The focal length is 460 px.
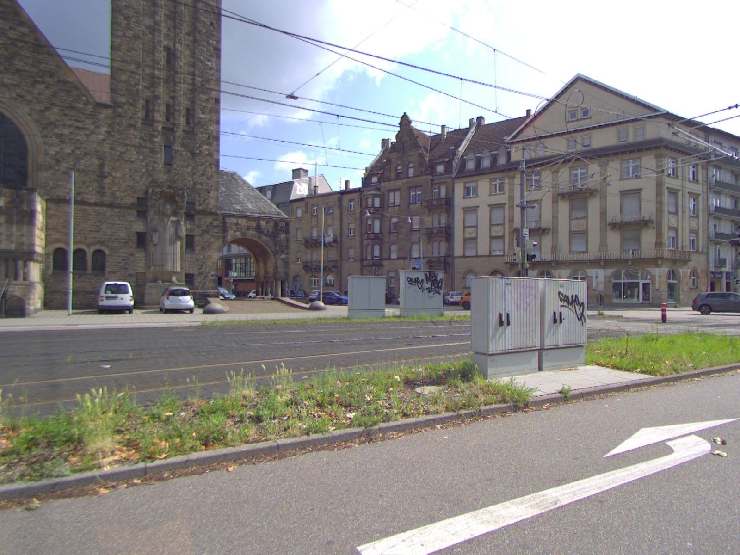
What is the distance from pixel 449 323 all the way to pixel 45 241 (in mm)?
27341

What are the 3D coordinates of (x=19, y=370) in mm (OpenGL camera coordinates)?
(-5231, -1334, -7088)

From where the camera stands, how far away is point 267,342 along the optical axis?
415 inches

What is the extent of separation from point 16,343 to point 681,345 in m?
14.1

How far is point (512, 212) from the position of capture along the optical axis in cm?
5297

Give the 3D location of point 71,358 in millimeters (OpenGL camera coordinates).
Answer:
(-5062, -1327, -8020)

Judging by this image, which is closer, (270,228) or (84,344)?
(84,344)

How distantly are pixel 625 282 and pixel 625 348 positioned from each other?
48513mm

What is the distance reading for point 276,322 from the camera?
1636 centimetres

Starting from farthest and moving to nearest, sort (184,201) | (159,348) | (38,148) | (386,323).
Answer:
(184,201), (38,148), (386,323), (159,348)

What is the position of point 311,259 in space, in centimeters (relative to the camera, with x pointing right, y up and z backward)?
(-926, 278, -7257)

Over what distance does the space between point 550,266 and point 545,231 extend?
12.7ft

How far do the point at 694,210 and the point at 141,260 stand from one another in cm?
5289

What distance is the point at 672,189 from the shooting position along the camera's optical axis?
149 feet

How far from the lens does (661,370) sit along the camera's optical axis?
688 cm

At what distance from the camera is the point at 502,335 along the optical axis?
6609mm

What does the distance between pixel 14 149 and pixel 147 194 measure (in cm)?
771

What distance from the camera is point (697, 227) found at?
47320mm

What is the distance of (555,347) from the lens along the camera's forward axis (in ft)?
24.1

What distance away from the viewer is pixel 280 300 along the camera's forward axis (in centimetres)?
3488

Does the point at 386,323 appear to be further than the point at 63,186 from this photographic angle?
No

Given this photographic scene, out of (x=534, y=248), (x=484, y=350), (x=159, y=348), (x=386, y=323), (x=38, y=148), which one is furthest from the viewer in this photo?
(x=534, y=248)

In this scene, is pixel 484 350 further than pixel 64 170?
No
